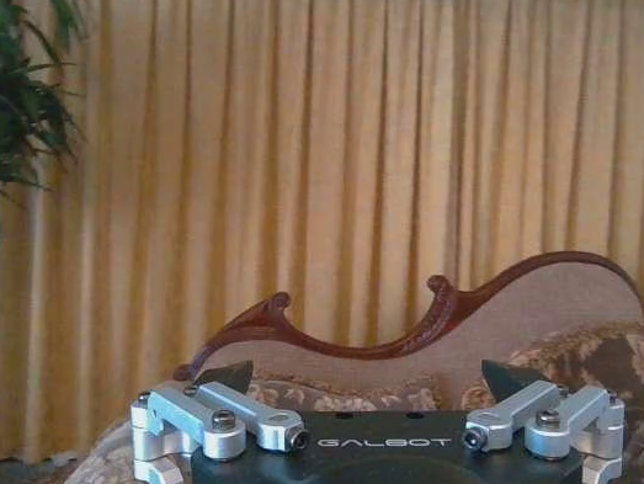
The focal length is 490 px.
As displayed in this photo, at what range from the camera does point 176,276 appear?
2188mm

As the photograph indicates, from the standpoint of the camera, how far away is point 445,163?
2.193 m

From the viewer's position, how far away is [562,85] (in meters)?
2.303

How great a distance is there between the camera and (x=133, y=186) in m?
2.161

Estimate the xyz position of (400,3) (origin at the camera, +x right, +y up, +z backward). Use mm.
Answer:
(361, 1089, -2220)

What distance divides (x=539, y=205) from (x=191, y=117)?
1.661 metres

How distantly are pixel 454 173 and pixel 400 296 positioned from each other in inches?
24.44

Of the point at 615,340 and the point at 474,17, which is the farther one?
the point at 474,17

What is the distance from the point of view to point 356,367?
64.48 inches

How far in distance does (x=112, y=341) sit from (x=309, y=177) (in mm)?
1136

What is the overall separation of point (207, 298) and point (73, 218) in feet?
2.193

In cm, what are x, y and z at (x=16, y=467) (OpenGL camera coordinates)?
(-135.1, -100.0, -216.3)

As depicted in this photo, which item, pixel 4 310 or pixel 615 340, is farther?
pixel 4 310

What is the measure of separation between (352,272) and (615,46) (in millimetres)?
1696

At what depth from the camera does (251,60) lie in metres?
2.187

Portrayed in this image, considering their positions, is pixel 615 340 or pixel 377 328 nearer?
pixel 615 340

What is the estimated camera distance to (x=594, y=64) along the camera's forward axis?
2.310 m

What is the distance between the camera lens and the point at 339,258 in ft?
7.263

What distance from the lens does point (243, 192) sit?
2.186 meters

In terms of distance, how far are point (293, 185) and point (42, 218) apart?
108.4cm

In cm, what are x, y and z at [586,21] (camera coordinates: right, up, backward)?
(128.3, 106.9, -230.8)
